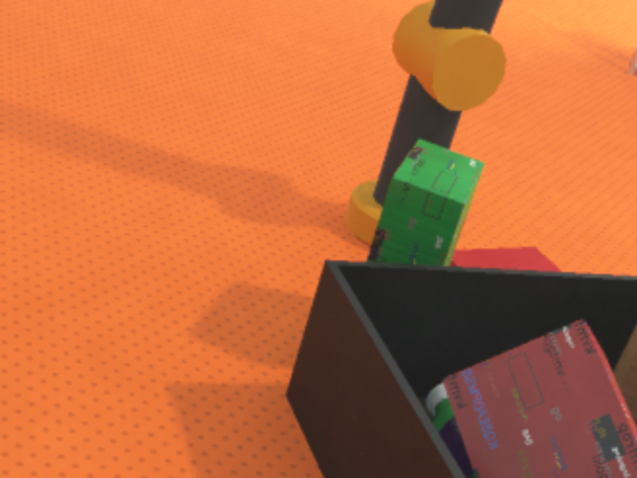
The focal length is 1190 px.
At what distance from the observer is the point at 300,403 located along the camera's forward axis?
0.868 meters

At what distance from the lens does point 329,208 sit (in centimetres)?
118.9

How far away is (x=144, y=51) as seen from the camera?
1.437 metres

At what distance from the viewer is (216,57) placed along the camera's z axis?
1482mm

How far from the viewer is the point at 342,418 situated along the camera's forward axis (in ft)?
2.619

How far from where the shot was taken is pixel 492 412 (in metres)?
0.735

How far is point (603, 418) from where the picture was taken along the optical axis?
2.316 feet

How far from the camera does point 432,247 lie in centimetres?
89.5

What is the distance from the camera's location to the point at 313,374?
848 mm
